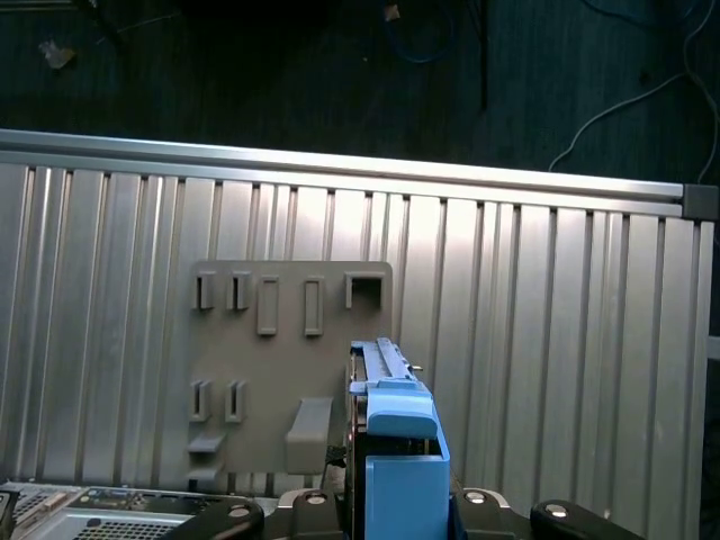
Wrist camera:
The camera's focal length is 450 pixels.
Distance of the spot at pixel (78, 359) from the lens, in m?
0.458 metres or so.
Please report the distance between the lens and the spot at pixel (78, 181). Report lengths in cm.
The depth is 46.2 centimetres.
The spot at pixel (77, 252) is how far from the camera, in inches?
Roughly 18.1 inches.
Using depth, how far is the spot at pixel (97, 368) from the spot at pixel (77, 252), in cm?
That's roughly 12.3 centimetres.
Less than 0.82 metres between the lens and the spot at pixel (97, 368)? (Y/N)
Y
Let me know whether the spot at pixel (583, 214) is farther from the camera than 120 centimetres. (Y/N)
N
